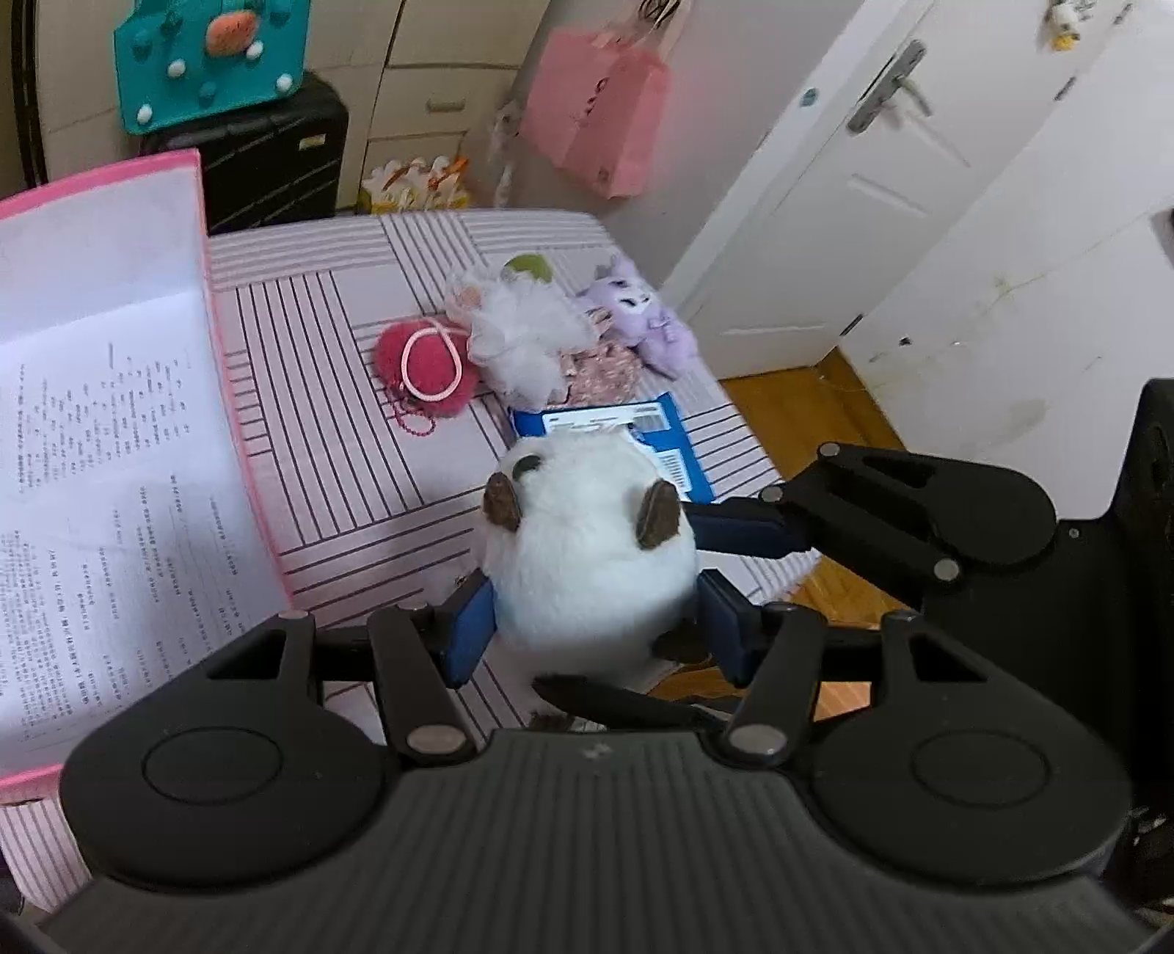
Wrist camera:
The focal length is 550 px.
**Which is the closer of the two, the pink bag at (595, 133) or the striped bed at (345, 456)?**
The striped bed.

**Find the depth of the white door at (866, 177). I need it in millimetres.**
Roughly 880 millimetres.

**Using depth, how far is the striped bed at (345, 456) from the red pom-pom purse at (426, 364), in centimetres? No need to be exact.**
Roughly 7 centimetres.

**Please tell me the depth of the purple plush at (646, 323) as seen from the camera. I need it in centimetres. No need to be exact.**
Roughly 40 centimetres.

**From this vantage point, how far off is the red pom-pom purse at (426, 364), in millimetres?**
Roughly 296 millimetres.

